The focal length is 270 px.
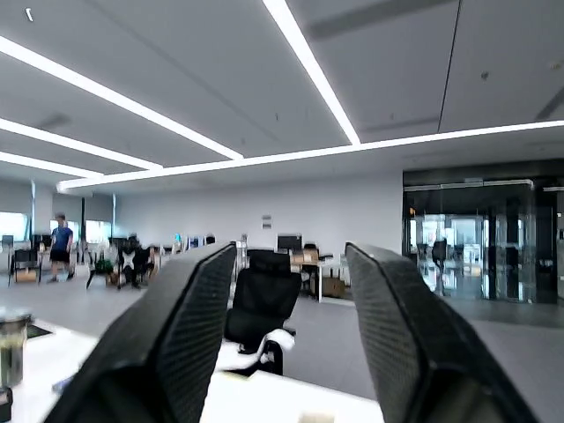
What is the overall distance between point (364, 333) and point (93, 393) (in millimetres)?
67

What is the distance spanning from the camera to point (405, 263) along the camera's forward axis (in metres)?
0.073

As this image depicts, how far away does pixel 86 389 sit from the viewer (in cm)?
4.8

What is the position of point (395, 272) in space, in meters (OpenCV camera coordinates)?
(0.028, 0.011, 0.069)

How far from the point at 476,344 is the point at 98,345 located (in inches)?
3.02

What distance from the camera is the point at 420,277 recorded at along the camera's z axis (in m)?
0.068

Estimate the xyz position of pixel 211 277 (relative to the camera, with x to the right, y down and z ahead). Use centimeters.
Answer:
(-2.2, 1.4, 7.7)

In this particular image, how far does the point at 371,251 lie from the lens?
0.268 ft

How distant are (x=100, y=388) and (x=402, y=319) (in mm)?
62

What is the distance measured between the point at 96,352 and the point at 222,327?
37mm

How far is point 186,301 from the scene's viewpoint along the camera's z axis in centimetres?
6.4

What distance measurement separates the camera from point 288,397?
0.668 metres

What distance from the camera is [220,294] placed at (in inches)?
3.30

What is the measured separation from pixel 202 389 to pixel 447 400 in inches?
2.31

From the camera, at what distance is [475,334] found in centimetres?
5.4

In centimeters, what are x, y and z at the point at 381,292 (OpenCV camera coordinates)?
(2.4, 1.6, 6.9)

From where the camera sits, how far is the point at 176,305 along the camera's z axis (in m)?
0.062
